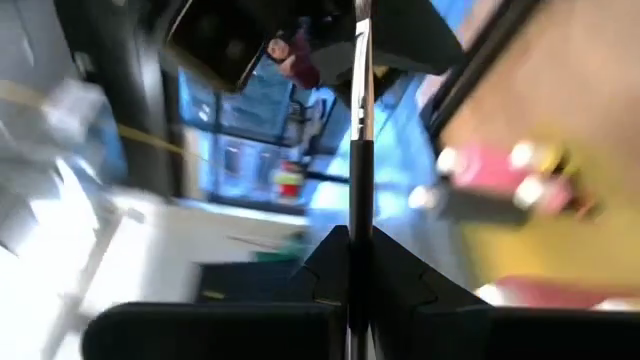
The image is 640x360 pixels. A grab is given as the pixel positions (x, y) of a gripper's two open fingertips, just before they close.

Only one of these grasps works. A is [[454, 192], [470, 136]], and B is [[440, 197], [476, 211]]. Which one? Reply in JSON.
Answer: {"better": "A", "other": "misses"}

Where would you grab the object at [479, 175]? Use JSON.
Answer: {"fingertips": [[460, 141], [464, 199]]}

